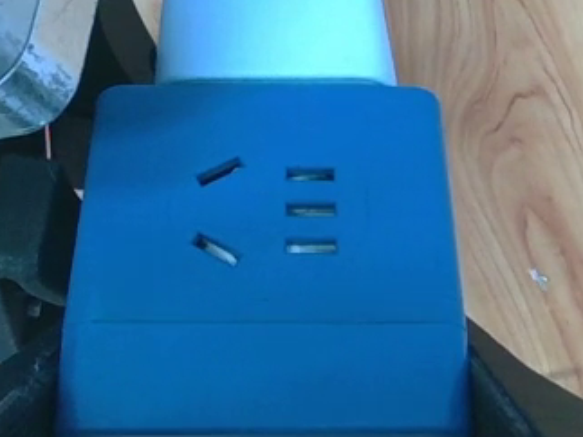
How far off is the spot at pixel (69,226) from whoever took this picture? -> about 5.6 in
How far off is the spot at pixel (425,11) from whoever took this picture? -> about 10.8 in
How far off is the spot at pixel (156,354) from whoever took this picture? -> about 4.3 in
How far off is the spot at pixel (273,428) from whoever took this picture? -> about 4.2 in
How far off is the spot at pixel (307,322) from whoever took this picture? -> about 4.4 in
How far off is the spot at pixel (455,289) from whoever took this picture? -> about 4.5 in
